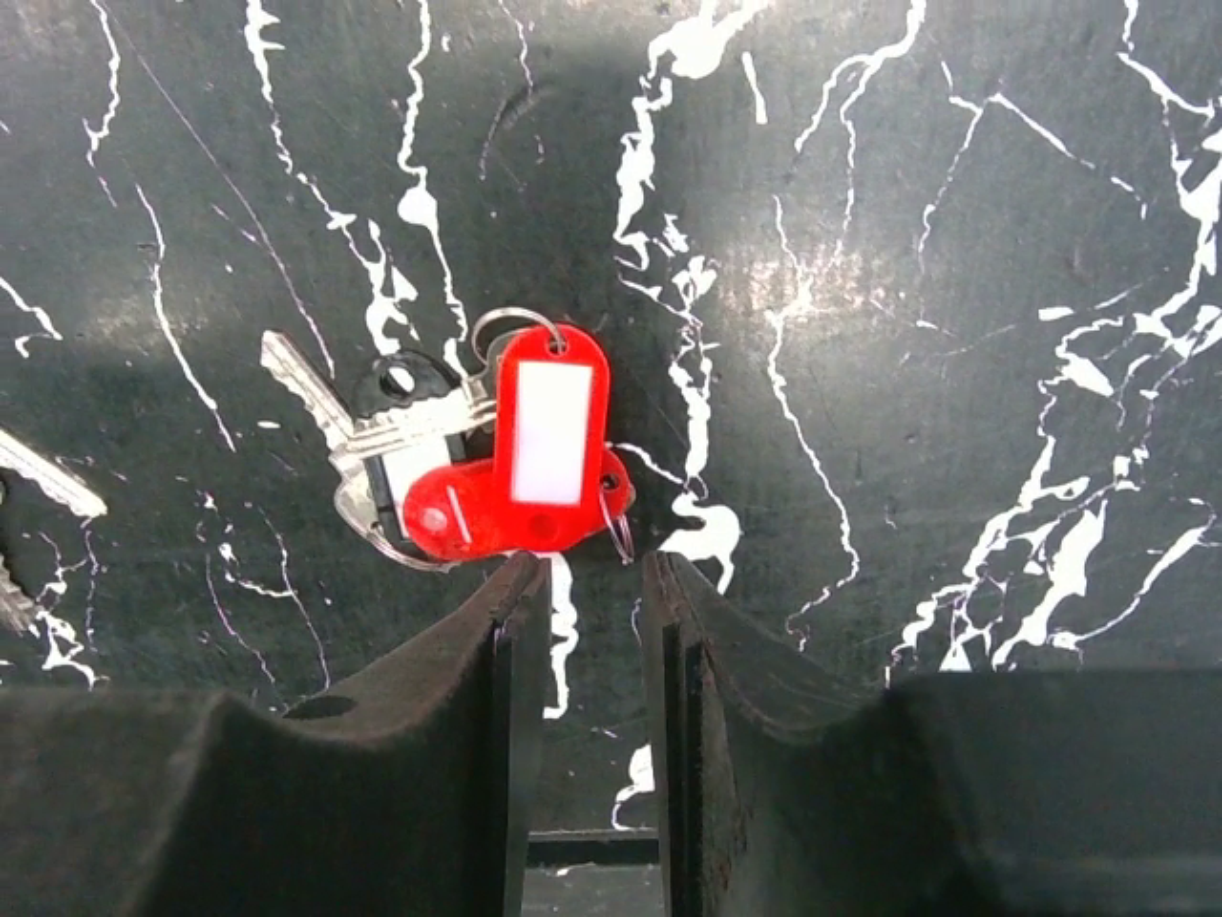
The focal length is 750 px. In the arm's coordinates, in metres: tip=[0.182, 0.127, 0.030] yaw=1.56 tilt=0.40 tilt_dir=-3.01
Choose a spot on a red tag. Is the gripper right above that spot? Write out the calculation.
Red tag: at (548, 488)
Going straight down, the gripper lands at: (576, 519)
Gap right in the picture ≈ -0.006 m
Gap up in the picture ≈ 0.007 m
Picture right, in the arm's axes = (cos(yaw), sin(yaw)) = (cos(1.56), sin(1.56)) = (0.011, 1.000)
Picture up, in the arm's axes = (-sin(yaw), cos(yaw)) = (-1.000, 0.011)
Move = gap right × picture right + gap up × picture up = -0.006 × (0.011, 1.000) + 0.007 × (-1.000, 0.011) = (-0.007, -0.006) m
Goal = tip + move = (0.182, 0.127) + (-0.007, -0.006) = (0.175, 0.121) m
Length of the move = √((-0.007)² + (-0.006)²) = 0.009 m
Lined up (within 0.02 m)? 0.009 < 0.02, so yes
